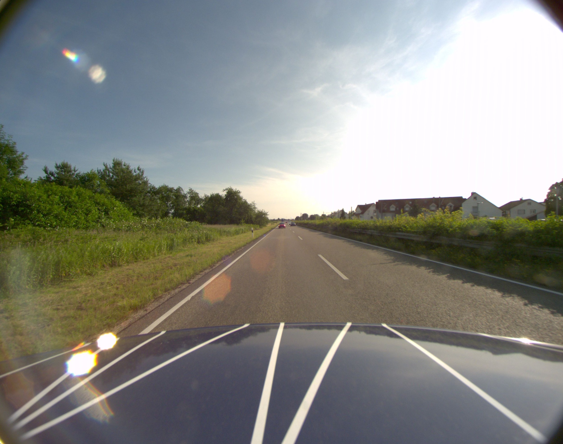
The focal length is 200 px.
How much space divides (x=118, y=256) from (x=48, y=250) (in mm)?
2110

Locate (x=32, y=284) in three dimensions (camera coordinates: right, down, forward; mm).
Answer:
(-7194, 1732, 5680)

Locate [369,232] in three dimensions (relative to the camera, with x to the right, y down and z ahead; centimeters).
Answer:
(641, 57, 1455)

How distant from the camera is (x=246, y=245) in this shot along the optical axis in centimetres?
1528

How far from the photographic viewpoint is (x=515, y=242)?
5260 millimetres

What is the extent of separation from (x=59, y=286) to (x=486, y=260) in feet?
42.4

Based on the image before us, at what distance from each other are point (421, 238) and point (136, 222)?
2527 centimetres

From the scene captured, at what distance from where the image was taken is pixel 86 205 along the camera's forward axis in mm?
17868

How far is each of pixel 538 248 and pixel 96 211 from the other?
28.7 m

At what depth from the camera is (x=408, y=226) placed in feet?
35.9

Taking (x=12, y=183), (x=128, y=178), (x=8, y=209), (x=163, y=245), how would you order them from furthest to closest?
1. (x=128, y=178)
2. (x=12, y=183)
3. (x=8, y=209)
4. (x=163, y=245)

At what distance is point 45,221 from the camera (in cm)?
1409

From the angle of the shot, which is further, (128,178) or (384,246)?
(128,178)

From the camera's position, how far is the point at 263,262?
329 inches

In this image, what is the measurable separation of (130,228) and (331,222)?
23430 mm

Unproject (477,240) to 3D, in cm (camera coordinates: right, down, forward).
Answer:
(622, 54, 631)

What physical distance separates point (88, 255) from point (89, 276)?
102 centimetres

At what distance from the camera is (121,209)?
921 inches

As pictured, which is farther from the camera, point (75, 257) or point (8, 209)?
point (8, 209)

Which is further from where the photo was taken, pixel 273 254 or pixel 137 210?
pixel 137 210

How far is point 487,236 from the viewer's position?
608 cm

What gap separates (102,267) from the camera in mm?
7797

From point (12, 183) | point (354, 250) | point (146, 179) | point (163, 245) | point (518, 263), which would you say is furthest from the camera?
point (146, 179)
